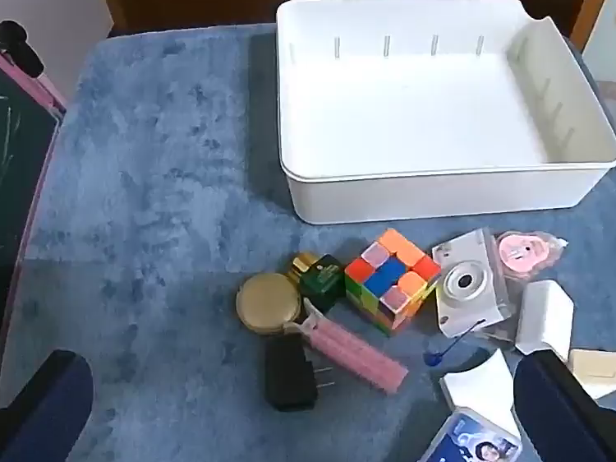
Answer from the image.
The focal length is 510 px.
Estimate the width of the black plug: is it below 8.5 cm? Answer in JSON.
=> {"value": true}
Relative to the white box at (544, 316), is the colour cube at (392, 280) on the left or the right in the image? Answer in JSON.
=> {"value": "left"}
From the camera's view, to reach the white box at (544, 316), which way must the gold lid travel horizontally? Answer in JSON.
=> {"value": "right"}
